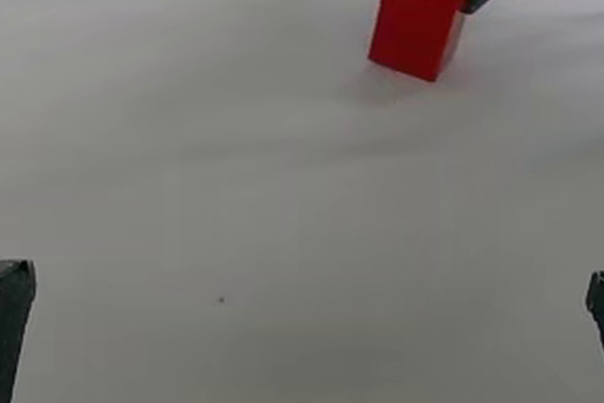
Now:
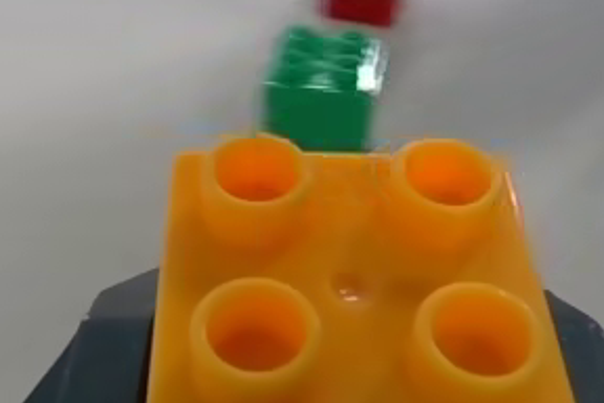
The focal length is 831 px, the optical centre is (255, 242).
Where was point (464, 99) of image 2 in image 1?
[478, 147]
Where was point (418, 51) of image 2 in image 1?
[448, 96]
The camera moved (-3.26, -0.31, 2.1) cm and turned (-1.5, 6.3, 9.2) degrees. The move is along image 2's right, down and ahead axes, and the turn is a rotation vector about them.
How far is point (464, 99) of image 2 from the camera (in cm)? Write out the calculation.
Match in image 1: (478, 147)
Lens distortion: small
With the camera's turn undone = (478, 147) rotated by (1.5, -6.3, -9.2) degrees = (364, 101)
Disparity in x = 364 - 464 = -100 px
Pixels from centre = 364 - 255 = 109 px
Depth = (focal length * move right - pixels from centre * move ahead) / disparity = (831 * (-3.26) - 109 * 2.1) / (-100) = (-2709.06 - 228.9) / (-100) = -2937.96 / (-100) = 29.4 cm
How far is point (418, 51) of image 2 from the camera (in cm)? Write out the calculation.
Match in image 1: (448, 96)
Lens distortion: small
With the camera's turn undone = (448, 96) rotated by (1.5, -6.3, -9.2) degrees = (328, 55)
Disparity in x = 328 - 418 = -90 px
Pixels from centre = 328 - 255 = 73 px
Depth = (focal length * move right - pixels from centre * move ahead) / disparity = (831 * (-3.26) - 73 * 2.1) / (-90) = (-2709.06 - 153.3) / (-90) = -2862.36 / (-90) = 31.8 cm
